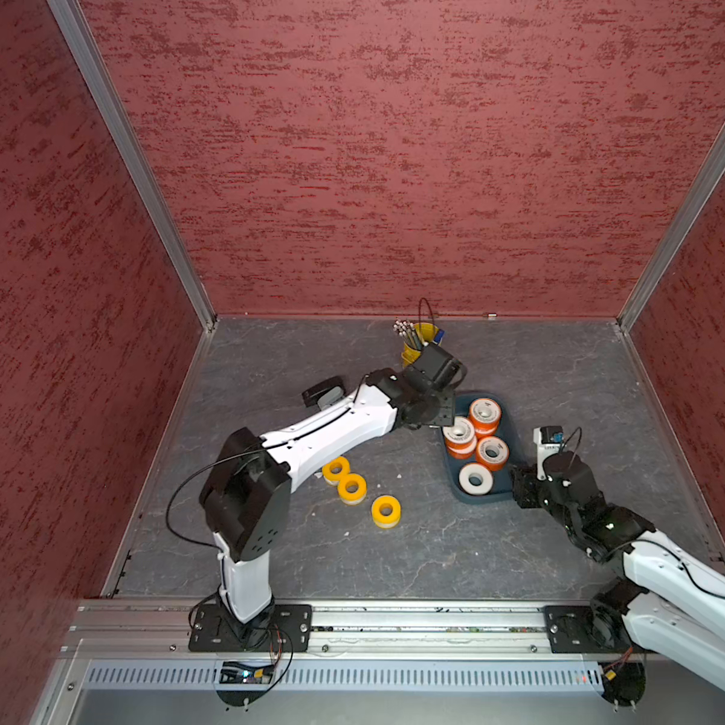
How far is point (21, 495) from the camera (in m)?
0.650
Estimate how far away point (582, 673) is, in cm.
72.1
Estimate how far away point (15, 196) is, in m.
0.638
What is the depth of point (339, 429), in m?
0.539
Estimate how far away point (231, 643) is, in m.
0.689
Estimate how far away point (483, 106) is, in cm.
83.0
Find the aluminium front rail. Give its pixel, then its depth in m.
(492, 626), 0.768 m
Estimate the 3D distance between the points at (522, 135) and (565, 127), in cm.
8.4
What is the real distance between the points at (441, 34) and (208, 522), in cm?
83.4
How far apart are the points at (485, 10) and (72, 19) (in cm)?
67.5
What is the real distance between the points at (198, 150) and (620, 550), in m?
1.035
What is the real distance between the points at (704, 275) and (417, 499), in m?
0.795
